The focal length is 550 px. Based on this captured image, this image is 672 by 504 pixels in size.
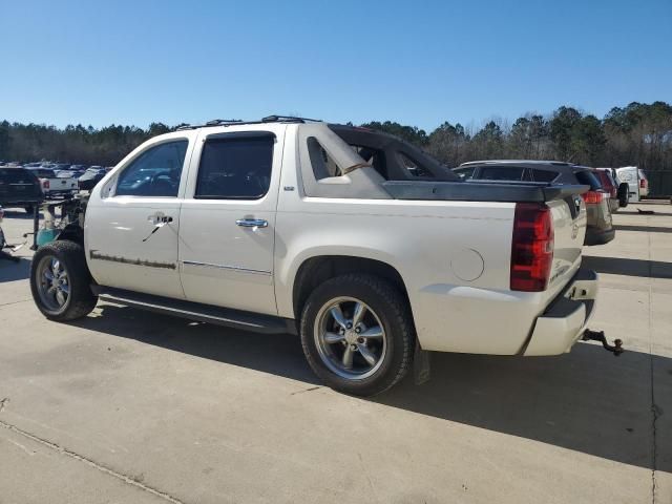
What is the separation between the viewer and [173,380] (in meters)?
4.07

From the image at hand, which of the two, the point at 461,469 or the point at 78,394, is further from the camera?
the point at 78,394

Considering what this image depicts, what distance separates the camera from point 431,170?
5168mm

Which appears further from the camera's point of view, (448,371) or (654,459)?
(448,371)

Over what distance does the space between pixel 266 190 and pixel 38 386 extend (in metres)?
2.17

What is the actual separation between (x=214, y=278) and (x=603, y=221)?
6.79 metres

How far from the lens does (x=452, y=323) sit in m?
3.29

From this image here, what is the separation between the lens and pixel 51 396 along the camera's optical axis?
3781 mm

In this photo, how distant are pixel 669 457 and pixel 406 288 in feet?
5.64

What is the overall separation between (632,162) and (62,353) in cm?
4948

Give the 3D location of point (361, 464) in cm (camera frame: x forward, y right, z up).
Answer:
(295, 14, -115)

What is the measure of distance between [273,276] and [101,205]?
208 cm

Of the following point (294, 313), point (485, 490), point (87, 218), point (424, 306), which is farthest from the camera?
point (87, 218)

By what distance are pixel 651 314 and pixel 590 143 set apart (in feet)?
147

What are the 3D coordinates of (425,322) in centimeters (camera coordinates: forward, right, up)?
(338, 56, -44)

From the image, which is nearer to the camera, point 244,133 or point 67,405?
point 67,405

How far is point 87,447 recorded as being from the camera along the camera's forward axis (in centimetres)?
310

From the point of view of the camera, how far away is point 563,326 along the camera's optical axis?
123 inches

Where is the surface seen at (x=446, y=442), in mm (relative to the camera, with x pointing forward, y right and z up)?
(3199, 650, -1118)

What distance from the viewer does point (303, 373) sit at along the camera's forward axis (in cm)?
423

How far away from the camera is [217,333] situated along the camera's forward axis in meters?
5.19

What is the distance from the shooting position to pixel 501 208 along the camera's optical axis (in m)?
3.07

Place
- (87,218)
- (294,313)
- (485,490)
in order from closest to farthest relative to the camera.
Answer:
(485,490), (294,313), (87,218)
